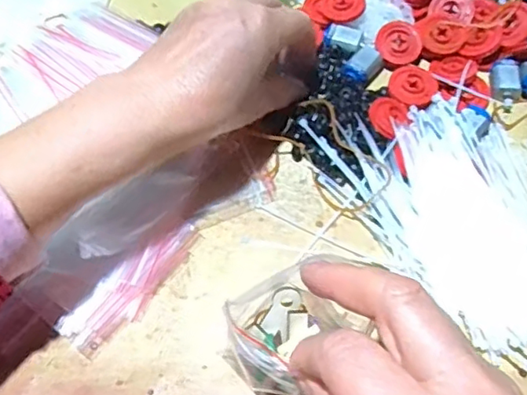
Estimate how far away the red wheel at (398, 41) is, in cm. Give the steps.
Opposite edges: (374, 44), (422, 44)
True span ≈ 3.4 cm
Span in the image = 422 - 374 = 48 px
Focal length ≈ 580 px
Depth = focal length × true span / span in the image = 580 × 3.4 / 48 = 41.1 cm
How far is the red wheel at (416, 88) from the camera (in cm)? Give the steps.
Opposite edges: (392, 71), (436, 93)
True span ≈ 3.3 cm
Span in the image = √((436 - 392)² + (93 - 71)²) = 49 px
Depth = focal length × true span / span in the image = 580 × 3.3 / 49 = 39.1 cm
